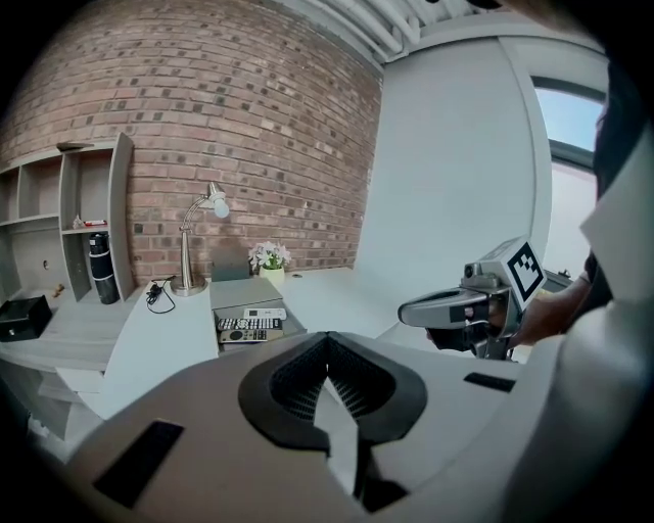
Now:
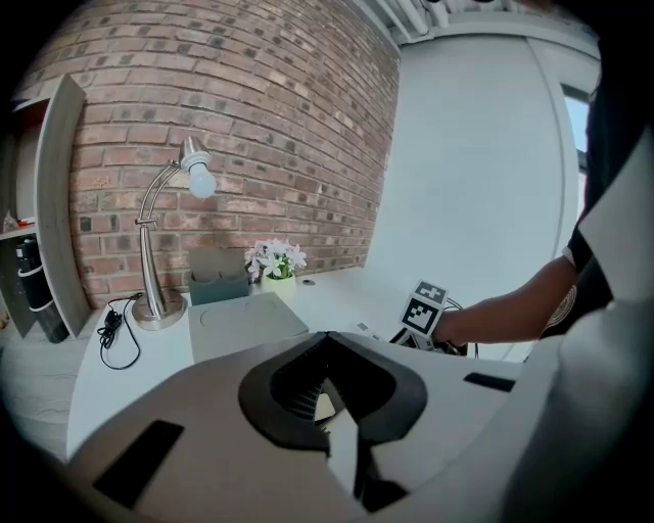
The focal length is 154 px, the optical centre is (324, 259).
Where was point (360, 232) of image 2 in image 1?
[345, 237]
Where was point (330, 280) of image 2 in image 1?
[319, 277]
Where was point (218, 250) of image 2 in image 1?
[230, 249]
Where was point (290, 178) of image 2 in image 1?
[281, 198]
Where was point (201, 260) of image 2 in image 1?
[219, 255]
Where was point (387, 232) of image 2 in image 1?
[371, 237]
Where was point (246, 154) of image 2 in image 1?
[249, 184]
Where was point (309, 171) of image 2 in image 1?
[295, 192]
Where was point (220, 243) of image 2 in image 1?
[232, 244]
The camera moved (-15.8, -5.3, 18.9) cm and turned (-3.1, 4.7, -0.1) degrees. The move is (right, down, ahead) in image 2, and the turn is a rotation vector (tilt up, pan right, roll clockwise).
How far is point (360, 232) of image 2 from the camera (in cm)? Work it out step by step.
Match in image 1: (345, 237)
Lens distortion: small
With the camera's turn undone = (345, 237) rotated by (3.1, -4.7, 0.1) degrees = (332, 229)
Parallax in x = 332 − 360 = -28 px
Pixels from centre = 332 − 324 = 8 px
Depth = (focal length × move right − pixels from centre × move ahead) / parallax = (154 × (-15.8) − 8 × 18.9) / (-28) = (-2433.2 − 151.2) / (-28) = -2584.4 / (-28) = 92.3 cm
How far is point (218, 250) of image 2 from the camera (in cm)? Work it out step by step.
Match in image 1: (230, 249)
Lens distortion: too large to triangulate
Depth ≈ 39.2 cm
